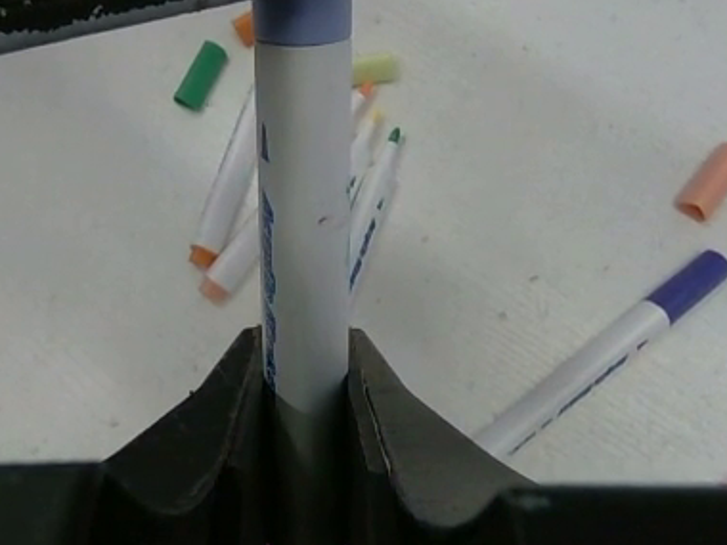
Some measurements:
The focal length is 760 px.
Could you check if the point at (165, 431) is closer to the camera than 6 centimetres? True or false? False.
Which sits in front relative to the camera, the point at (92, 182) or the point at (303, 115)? The point at (303, 115).
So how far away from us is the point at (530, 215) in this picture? 30.0 centimetres.
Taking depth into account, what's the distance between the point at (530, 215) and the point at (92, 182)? 18.9 centimetres.
